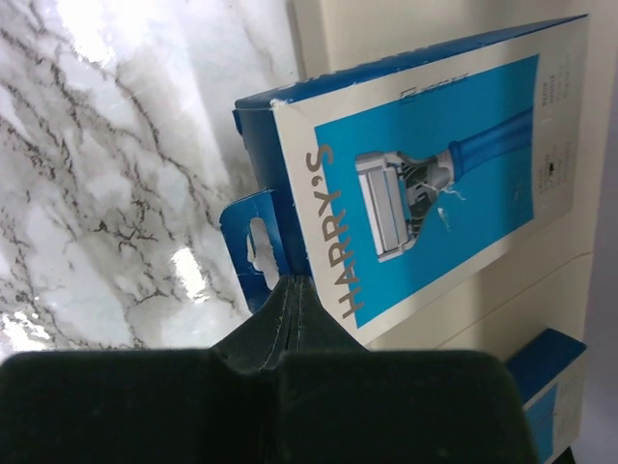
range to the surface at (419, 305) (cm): 18.2
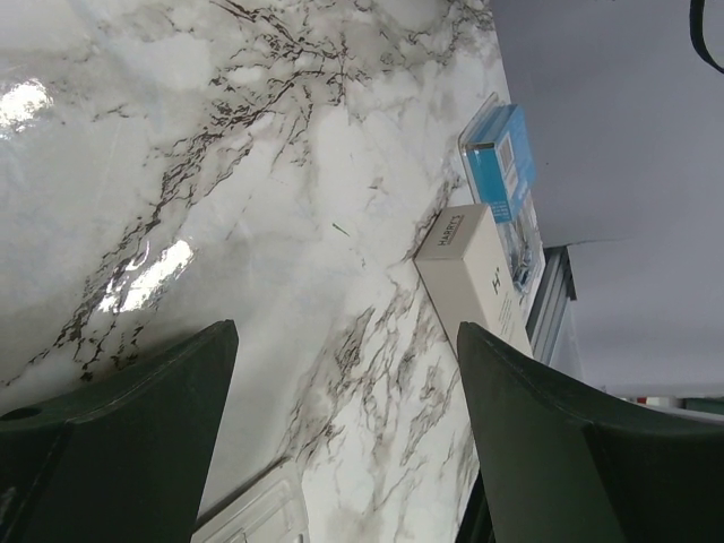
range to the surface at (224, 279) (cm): 16.3
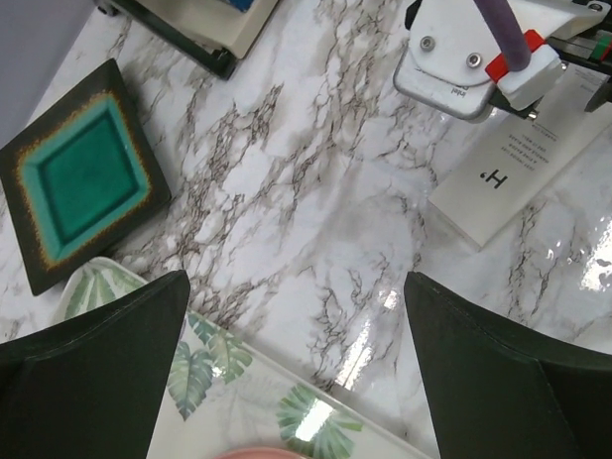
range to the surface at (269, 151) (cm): 39.4
